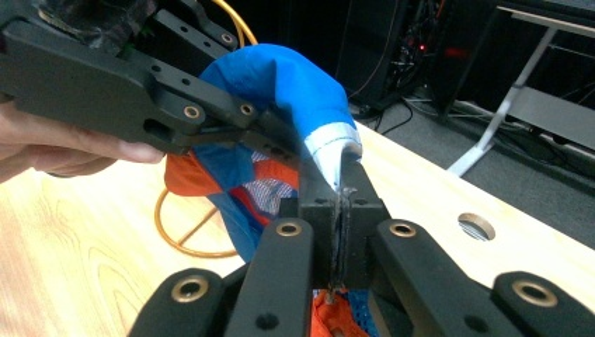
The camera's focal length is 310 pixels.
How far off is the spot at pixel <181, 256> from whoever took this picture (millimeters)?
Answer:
344 mm.
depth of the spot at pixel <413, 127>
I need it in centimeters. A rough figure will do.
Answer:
179 cm.
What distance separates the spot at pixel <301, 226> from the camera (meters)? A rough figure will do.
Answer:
0.07 m.
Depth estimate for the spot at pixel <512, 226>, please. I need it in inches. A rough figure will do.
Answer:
17 in.
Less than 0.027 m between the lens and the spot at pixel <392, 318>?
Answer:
No.
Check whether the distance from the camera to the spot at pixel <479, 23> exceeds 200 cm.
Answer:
No.
